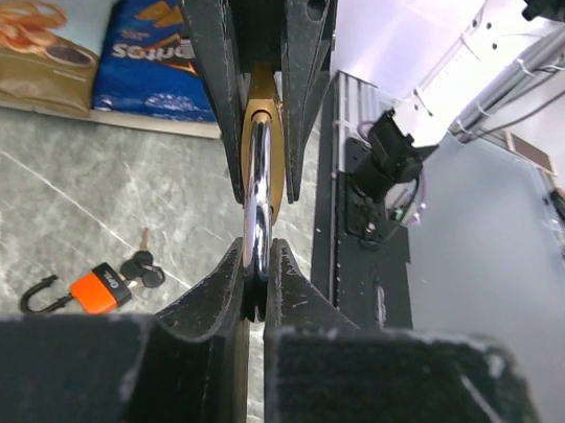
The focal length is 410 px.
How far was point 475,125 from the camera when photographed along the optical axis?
33.67 inches

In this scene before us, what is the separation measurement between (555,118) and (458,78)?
2.256ft

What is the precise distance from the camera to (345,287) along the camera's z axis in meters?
0.542

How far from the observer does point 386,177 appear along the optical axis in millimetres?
603

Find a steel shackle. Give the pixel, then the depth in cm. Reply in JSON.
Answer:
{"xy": [255, 196], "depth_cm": 13.5}

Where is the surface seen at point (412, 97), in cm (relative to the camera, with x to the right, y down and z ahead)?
(16.6, -14.5, 51.7)

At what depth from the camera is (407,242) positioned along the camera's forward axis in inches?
25.01

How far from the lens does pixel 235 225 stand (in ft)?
1.726

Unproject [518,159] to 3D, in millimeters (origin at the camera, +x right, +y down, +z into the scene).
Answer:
(550, -122, 948)

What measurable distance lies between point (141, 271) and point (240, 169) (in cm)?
29.7

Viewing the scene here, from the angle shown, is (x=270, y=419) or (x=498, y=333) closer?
(x=270, y=419)

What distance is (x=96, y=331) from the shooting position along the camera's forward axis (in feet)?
0.111

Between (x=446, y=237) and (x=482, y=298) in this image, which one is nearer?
(x=482, y=298)

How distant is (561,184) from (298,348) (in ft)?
4.052

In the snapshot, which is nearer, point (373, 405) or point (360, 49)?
point (373, 405)

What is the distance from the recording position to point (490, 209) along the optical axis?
2.579ft

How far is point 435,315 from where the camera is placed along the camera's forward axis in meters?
0.581

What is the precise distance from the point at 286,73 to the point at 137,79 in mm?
402
